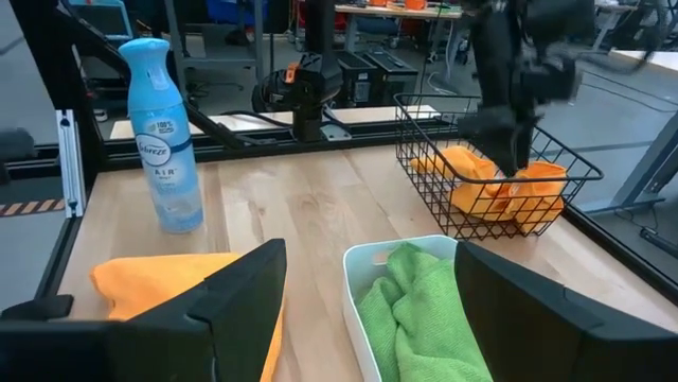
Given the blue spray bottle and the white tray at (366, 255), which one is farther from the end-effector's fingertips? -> The blue spray bottle.
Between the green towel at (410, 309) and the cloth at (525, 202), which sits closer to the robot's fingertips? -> The green towel.
